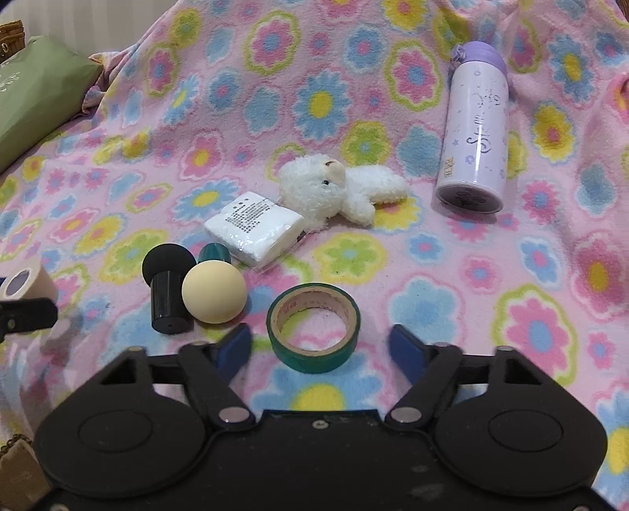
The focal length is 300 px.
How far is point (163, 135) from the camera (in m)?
0.315
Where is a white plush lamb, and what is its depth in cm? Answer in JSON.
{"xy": [334, 188], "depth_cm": 21.4}
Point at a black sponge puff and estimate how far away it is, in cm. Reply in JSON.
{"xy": [167, 283], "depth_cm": 15.8}
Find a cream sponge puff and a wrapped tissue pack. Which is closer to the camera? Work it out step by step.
Cream sponge puff: at (214, 293), depth ≈ 15.4 cm
Wrapped tissue pack: at (256, 226), depth ≈ 19.4 cm
Compare the depths: 15.4 < 19.4
Closer: cream sponge puff
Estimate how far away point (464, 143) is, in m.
0.216
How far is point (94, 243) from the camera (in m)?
0.223
